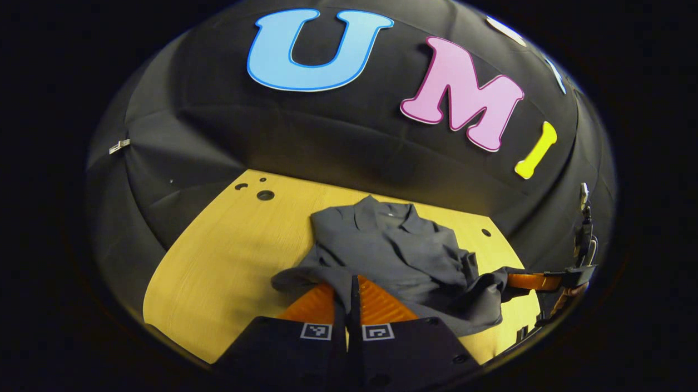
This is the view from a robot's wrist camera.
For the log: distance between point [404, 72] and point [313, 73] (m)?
about 0.206m
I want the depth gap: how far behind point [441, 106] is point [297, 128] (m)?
about 0.078m
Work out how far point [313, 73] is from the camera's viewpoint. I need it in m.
about 0.305m
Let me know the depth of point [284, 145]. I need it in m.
about 0.471m
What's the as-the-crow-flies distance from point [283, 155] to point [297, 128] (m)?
about 0.117m
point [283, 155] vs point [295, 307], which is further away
point [283, 155]
